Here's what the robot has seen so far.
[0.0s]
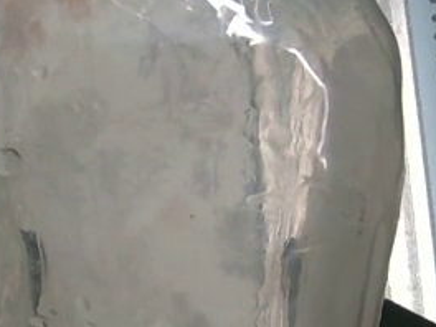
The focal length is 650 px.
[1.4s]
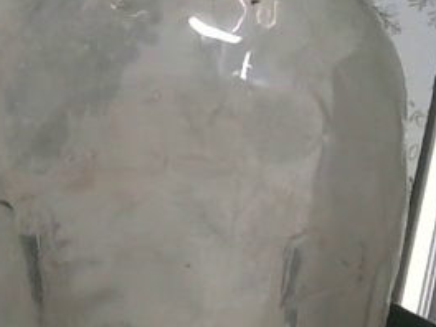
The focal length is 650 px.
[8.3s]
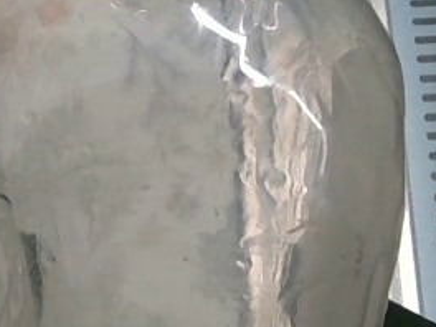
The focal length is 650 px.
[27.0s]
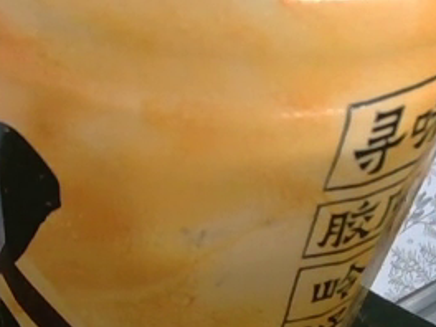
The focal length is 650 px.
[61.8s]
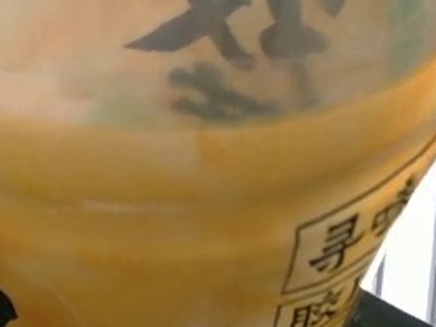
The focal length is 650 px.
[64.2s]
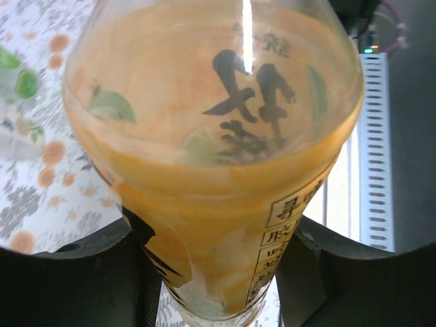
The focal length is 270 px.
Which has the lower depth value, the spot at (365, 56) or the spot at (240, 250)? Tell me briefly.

That's the spot at (240, 250).

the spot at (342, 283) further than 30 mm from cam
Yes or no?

yes

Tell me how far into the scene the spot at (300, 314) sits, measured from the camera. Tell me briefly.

Roughly 91 mm from the viewpoint.

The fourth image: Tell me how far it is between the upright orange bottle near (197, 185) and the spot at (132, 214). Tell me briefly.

7 mm

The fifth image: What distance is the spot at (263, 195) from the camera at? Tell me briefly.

I'd estimate 63 mm.

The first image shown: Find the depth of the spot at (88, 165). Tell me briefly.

65 mm.

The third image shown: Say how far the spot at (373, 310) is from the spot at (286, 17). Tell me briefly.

approx 38 mm

